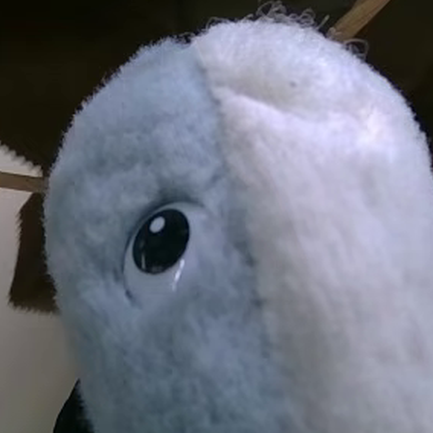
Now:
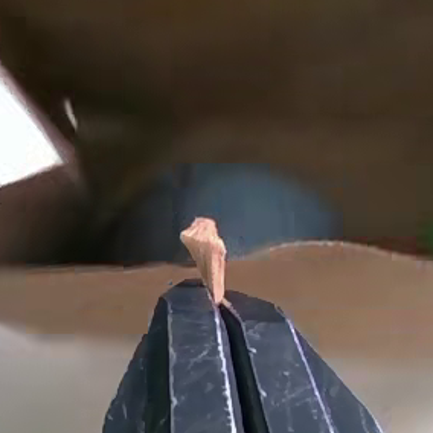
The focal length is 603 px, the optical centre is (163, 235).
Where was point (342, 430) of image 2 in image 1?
on the gripper
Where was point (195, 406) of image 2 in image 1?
moved
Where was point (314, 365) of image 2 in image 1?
on the gripper
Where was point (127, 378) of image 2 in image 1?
on the gripper
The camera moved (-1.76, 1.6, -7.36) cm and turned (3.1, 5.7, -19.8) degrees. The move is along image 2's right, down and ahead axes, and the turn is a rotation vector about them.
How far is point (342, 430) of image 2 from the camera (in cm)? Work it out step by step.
In image 1: it moves with the camera, so can't triangulate
Depth by eye ≈ 6.2 cm
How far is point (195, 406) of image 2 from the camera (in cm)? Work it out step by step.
In image 1: it moved, so can't triangulate
Depth by eye ≈ 6.3 cm
